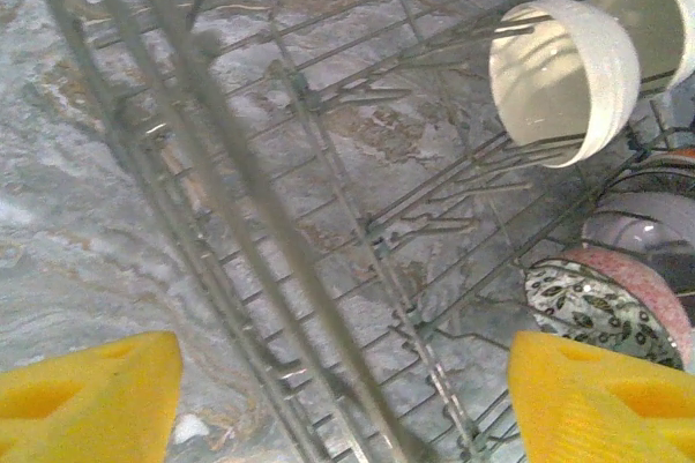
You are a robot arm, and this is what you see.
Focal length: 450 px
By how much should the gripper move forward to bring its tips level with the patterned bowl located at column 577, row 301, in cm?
19.5 cm
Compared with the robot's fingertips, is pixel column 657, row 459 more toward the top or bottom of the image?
Bottom
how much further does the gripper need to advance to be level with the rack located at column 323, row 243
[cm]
22.4 cm
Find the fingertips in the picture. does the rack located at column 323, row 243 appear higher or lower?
Higher
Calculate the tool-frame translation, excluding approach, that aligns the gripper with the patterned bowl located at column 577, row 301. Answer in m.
0.173 m to the right, 0.148 m down
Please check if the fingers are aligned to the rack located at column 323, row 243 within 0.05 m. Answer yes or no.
No
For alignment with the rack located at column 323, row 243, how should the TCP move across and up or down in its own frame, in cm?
1.5 cm to the left, 11.5 cm down
